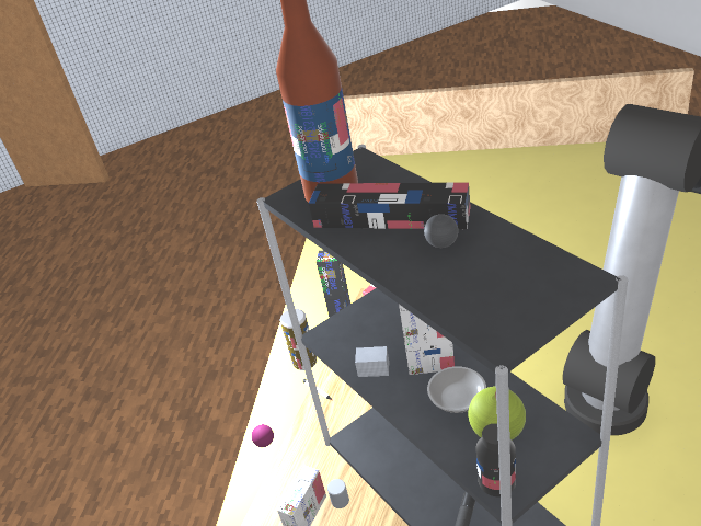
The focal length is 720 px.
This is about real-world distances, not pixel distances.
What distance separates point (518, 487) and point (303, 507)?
41.9 centimetres

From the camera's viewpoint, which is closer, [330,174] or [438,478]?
[330,174]

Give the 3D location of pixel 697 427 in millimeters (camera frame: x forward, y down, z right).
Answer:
(1258, 284, 597)

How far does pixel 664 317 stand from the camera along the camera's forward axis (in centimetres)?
146.7

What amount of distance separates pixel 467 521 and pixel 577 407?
29.9cm

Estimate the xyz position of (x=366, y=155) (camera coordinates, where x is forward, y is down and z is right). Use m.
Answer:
(1.053, -0.158, 0.023)

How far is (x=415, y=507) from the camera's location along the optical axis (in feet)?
3.947

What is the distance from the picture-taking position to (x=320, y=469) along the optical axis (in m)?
1.303

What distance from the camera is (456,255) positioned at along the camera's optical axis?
0.843 metres

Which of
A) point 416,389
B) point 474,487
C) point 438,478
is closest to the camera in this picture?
point 474,487

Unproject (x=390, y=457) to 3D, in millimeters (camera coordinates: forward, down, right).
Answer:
(1288, 348, 71)

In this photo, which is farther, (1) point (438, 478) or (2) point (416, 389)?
(1) point (438, 478)

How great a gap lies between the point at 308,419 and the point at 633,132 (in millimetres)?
778

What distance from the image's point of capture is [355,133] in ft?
6.866

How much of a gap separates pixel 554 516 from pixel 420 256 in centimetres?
56.6

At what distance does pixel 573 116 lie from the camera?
77.32 inches

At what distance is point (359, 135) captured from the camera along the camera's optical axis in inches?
82.49

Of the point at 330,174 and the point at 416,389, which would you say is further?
the point at 416,389

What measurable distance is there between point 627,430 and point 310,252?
2.829 ft

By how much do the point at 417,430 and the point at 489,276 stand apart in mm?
290

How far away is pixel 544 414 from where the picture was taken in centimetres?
98.1

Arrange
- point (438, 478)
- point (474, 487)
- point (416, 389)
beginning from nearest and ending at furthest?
point (474, 487) < point (416, 389) < point (438, 478)

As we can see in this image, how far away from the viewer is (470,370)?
1.035m
